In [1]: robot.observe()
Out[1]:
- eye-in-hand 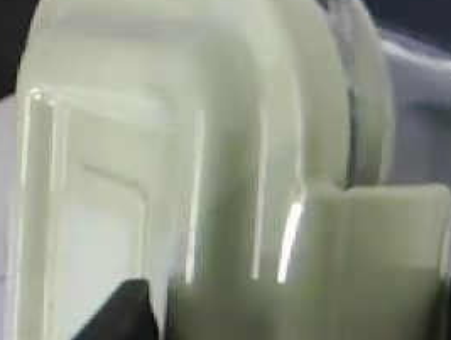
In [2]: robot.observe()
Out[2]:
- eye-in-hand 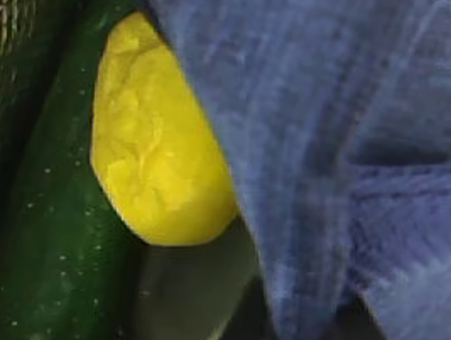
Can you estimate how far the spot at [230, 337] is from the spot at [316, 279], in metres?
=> ~0.013m
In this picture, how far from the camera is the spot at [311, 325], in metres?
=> ~0.104m
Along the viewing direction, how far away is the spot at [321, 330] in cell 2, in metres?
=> ~0.104m
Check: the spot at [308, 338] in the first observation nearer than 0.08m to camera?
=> no
